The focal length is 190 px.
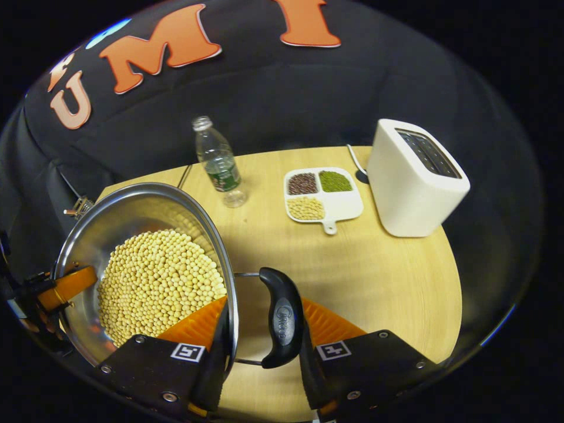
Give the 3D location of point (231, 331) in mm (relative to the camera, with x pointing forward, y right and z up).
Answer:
(87, -27, -80)

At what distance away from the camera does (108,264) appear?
0.167 metres

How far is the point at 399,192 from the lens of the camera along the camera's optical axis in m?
0.258

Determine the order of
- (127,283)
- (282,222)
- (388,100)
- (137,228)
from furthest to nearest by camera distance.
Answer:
(388,100) → (282,222) → (137,228) → (127,283)

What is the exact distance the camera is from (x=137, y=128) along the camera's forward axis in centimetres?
44.8

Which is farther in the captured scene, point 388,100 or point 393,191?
point 388,100

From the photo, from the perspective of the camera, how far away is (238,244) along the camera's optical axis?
34.8cm

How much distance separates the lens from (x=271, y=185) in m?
0.449

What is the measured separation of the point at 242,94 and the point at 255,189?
1.057 feet

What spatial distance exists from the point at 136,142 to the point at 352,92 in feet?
2.483

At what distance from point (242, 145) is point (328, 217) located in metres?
0.421

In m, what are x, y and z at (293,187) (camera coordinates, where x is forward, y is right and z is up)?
(0.418, 0.026, 0.060)

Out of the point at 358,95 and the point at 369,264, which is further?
the point at 358,95

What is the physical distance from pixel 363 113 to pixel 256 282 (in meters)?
0.615

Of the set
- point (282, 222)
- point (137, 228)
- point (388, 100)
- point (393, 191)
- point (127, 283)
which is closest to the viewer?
point (127, 283)

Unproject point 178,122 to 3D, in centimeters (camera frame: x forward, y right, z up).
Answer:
(47.4, -31.8, 33.0)

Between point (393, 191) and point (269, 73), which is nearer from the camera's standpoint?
point (393, 191)

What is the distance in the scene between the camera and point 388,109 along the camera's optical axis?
0.465 meters

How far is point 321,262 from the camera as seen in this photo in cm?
30.6

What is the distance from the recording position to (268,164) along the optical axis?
1.681ft

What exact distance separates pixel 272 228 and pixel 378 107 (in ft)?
1.810

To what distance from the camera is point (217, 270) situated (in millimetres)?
168

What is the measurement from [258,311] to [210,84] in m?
0.622
